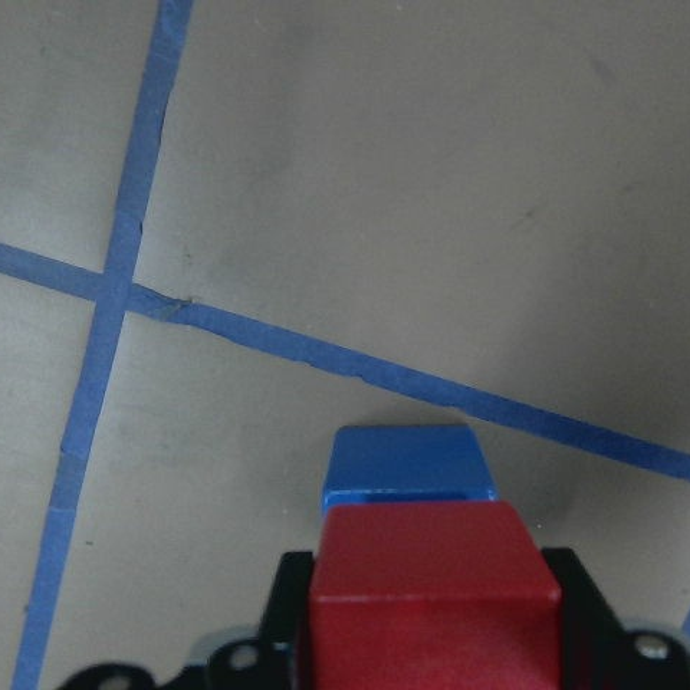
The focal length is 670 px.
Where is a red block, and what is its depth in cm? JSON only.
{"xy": [436, 595], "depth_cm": 13.2}
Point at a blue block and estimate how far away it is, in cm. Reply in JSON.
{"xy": [378, 463], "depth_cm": 20.4}
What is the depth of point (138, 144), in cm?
21.3
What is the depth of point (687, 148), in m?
0.211
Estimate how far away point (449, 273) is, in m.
0.221
